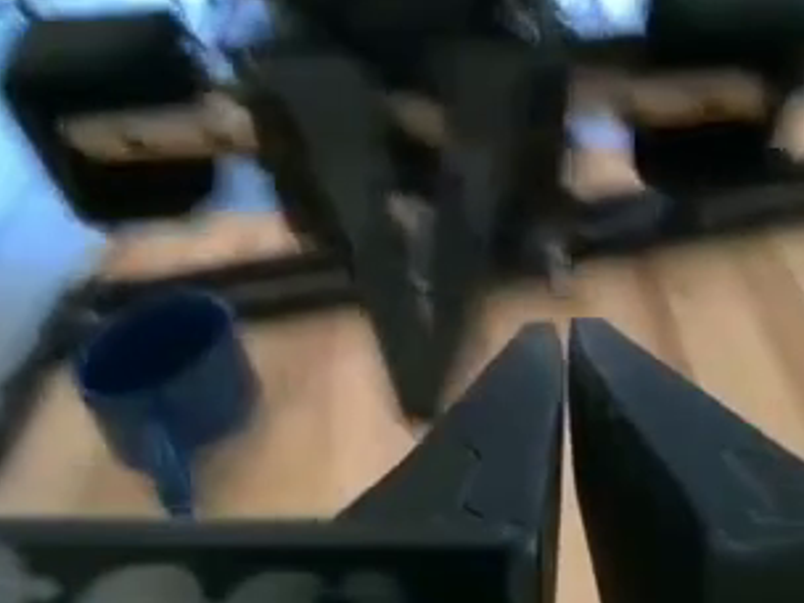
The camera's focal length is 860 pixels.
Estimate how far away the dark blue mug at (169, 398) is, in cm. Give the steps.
Real size ≈ 10.1 cm
Edges: (112, 451), (237, 337)
Apparent size = √((237 − 112)² + (451 − 337)²) = 169 px
Distance = focal length × real size / apparent size = 860 × 10.1 / 169 = 51.4 cm
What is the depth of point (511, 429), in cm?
7.4
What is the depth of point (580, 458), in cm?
9.3
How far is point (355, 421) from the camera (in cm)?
58.3
